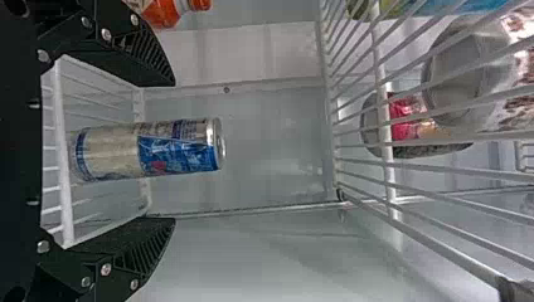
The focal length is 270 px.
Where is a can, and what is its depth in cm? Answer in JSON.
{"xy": [137, 150], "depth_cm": 24.1}
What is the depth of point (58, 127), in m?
0.23
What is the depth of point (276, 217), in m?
0.35
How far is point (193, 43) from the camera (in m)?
0.41
